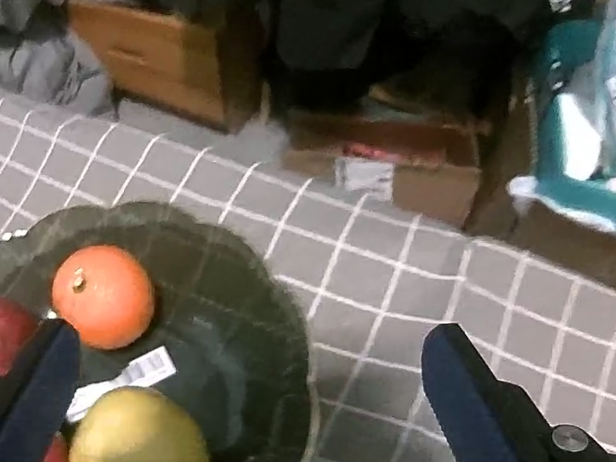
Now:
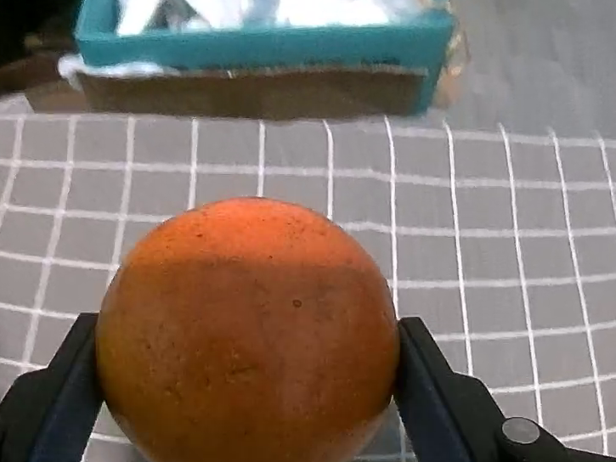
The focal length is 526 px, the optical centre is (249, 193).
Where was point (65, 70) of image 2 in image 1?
[520, 192]
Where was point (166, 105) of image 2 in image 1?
[594, 257]
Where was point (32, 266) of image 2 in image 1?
hidden
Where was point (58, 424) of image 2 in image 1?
on the gripper
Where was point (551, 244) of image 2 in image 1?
out of view
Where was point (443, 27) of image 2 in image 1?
out of view
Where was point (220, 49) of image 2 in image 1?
out of view
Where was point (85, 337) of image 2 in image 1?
on the gripper
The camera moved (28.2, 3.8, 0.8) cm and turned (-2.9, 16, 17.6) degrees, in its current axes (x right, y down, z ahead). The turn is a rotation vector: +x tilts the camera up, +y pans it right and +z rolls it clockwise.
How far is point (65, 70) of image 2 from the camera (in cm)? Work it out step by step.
Match in image 1: (520, 192)
Lens distortion: too large to triangulate
Estimated depth ≈ 48.2 cm
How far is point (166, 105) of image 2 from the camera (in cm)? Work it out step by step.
Match in image 1: (594, 257)
Lens distortion: too large to triangulate
Estimated depth ≈ 49.6 cm
